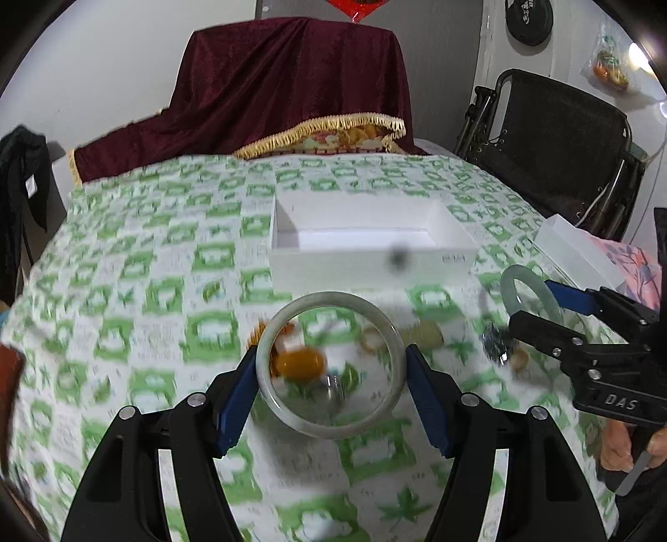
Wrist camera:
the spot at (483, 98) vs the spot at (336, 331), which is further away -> The spot at (483, 98)
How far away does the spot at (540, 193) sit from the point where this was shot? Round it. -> 50 cm
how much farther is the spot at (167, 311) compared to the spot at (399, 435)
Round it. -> 5 cm
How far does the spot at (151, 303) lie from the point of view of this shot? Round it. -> 18 cm
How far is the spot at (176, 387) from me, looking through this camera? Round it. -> 14 cm
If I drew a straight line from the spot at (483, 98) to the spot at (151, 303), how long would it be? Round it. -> 103 cm
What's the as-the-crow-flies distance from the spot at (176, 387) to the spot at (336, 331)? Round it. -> 13 cm
